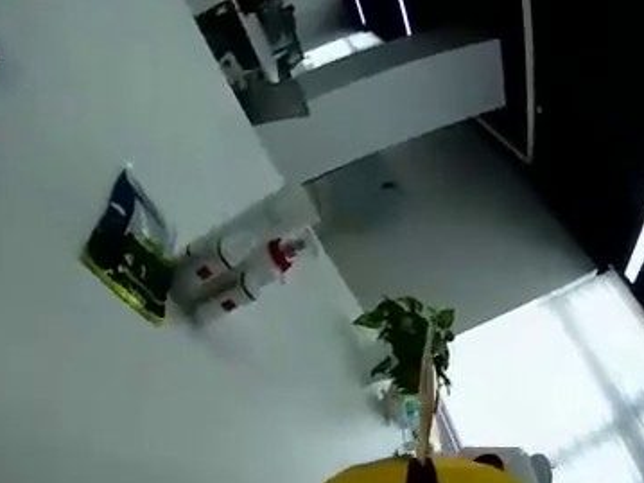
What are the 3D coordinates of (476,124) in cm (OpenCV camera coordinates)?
(169.8, -138.8, 396.4)

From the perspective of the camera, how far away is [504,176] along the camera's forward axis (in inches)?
134.02

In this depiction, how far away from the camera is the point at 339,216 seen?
3694mm

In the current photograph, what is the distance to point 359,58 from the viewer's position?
3102 millimetres

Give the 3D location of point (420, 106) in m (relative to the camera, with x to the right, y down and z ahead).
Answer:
(0.785, -1.164, 3.018)

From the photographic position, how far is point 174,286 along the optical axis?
0.410 meters

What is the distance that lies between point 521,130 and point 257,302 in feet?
11.486

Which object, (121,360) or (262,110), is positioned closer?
(121,360)

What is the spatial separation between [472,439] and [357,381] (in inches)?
65.38

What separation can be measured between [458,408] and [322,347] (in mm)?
1921

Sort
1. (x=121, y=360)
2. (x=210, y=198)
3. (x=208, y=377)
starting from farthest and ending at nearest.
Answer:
1. (x=210, y=198)
2. (x=208, y=377)
3. (x=121, y=360)

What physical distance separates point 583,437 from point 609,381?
46.1 centimetres

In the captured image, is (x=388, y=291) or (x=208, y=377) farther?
(x=388, y=291)

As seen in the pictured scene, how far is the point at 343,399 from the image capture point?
870 mm

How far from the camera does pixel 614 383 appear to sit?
6.332 ft

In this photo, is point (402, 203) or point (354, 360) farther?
point (402, 203)

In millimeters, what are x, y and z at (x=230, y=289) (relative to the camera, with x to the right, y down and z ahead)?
(-105, 52, 420)

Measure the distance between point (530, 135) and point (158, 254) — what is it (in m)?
3.589

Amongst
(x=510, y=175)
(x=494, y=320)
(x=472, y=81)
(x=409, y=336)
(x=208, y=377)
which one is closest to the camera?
(x=208, y=377)

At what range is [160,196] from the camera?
1.571 feet

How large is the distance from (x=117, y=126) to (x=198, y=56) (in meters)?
0.561

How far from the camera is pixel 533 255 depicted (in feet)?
9.203

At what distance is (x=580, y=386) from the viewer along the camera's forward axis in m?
2.040
